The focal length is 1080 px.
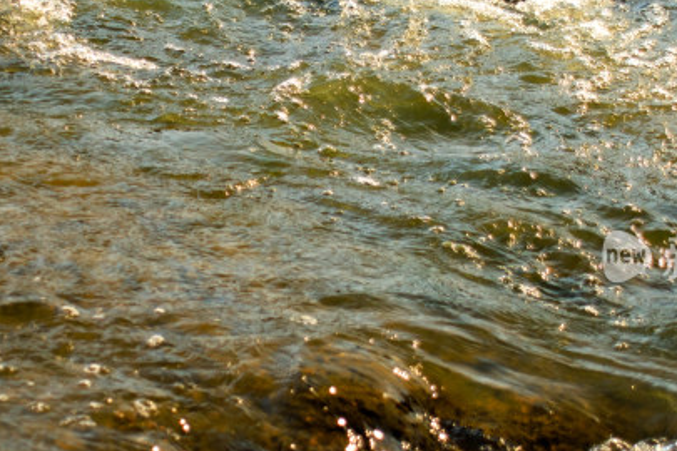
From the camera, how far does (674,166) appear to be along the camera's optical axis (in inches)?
259

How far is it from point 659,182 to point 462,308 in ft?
6.72

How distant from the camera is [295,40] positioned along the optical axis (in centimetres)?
813

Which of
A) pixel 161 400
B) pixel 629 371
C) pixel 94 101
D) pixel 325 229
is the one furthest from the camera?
pixel 94 101

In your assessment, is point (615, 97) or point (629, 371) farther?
point (615, 97)

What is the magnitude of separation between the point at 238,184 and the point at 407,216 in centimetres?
95

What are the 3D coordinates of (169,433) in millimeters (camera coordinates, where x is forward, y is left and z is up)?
(3729, 591, -728)

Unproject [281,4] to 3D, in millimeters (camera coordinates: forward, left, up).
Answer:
(8937, 472, 1827)

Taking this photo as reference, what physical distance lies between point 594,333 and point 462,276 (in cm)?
71

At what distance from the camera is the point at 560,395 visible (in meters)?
4.36

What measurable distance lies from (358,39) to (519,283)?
348 centimetres

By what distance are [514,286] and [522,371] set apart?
2.68 ft

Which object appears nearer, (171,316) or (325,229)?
(171,316)

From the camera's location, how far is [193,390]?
13.1 feet

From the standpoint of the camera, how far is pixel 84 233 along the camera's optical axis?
5129mm

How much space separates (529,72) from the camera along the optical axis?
782 centimetres

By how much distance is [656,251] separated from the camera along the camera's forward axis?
5.68 metres

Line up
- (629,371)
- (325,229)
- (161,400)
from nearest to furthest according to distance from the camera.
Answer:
(161,400) < (629,371) < (325,229)

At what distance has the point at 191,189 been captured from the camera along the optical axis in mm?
5814

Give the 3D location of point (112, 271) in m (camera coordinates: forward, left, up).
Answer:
(4.77, 1.01, -0.21)

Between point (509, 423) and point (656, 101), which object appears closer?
point (509, 423)

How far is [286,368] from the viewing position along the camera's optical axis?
13.6ft

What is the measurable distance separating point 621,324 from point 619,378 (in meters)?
0.51
